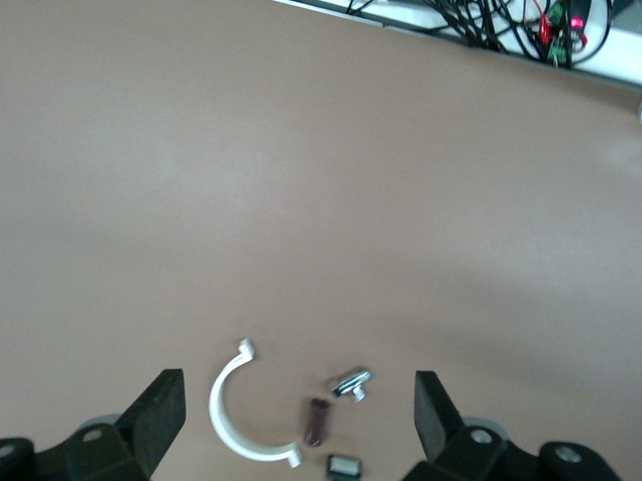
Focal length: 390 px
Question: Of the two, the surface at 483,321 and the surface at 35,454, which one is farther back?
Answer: the surface at 483,321

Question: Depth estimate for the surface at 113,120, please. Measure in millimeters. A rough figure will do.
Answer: about 578 millimeters

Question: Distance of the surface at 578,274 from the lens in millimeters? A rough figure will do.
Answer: about 558 millimeters

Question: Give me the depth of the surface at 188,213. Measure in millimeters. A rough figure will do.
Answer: about 580 millimeters

